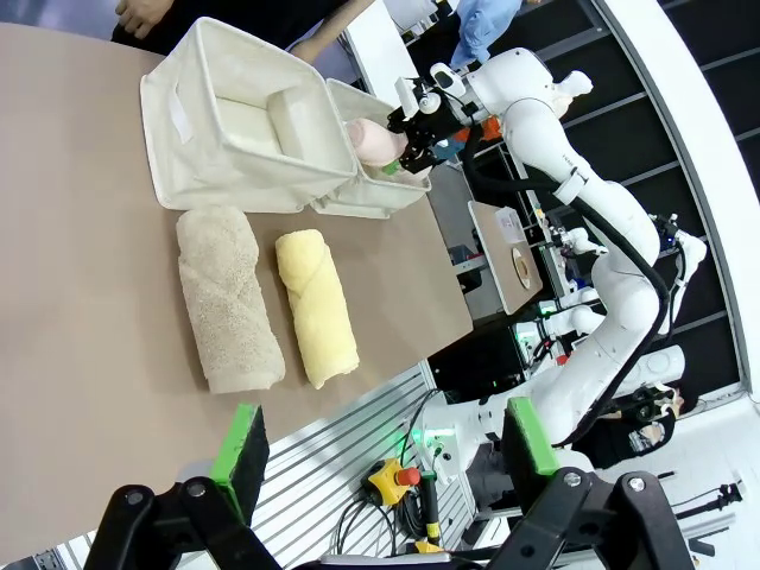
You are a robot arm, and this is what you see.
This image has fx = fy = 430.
Q: Would the yellow towel at pixel (318, 306) make it through a 6in-wide passage? (Y/N)
A: Y.
Q: For the tan towel at pixel (227, 298) and the yellow towel at pixel (318, 306), whose distance to the camera is larger?
A: The yellow towel.
Q: What's the biggest dimension of the yellow towel at pixel (318, 306)?
A: 8.1in.
